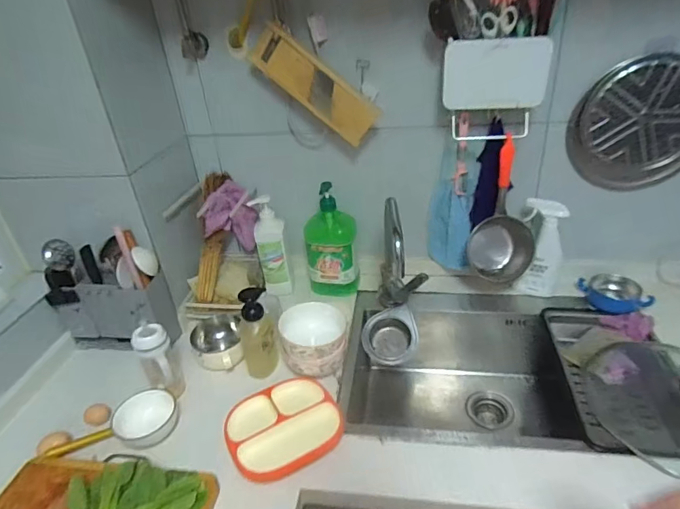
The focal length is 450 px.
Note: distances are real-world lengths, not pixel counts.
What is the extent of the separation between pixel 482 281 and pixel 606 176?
1.188ft

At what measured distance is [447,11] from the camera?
0.820 meters

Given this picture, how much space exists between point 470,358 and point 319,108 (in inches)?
28.91

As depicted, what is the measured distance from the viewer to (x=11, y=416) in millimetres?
943

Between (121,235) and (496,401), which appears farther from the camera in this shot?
(496,401)

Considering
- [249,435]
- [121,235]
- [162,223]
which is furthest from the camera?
[162,223]

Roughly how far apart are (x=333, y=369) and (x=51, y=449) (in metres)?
0.528

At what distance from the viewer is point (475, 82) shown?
884 mm

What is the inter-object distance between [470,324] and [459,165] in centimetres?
41.4

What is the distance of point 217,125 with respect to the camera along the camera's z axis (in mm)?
1119

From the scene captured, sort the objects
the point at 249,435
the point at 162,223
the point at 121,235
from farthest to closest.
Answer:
the point at 162,223 → the point at 121,235 → the point at 249,435

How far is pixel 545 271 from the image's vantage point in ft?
3.556

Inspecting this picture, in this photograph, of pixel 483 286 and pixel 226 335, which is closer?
pixel 226 335

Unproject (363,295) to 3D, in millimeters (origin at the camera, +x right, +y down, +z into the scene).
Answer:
(62, 107, 1165)

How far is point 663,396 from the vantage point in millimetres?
877

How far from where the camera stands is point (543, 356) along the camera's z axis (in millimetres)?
1114

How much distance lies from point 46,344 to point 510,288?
111.9 centimetres

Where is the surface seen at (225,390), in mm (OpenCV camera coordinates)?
(-258, 308, 1009)

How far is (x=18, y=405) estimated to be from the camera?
95.7cm

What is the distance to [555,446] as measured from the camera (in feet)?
2.613

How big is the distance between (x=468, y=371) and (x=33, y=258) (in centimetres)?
114.6

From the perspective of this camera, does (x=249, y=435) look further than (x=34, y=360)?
No

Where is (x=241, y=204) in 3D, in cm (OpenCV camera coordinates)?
(-24.2, -12.3, 110.0)
